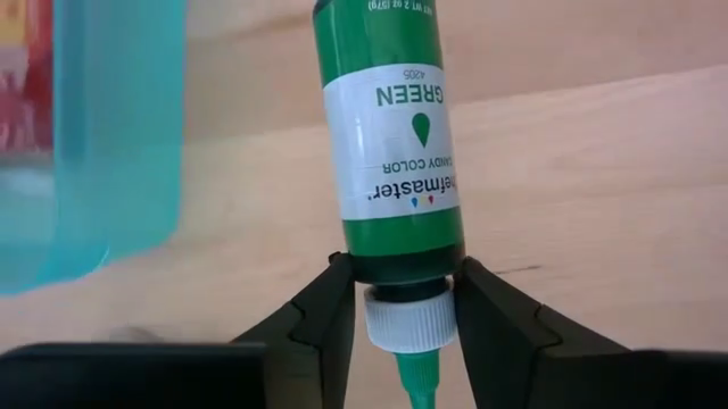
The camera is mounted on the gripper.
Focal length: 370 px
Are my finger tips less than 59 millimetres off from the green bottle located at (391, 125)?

Yes

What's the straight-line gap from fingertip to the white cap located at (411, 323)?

Roughly 2.1 centimetres.

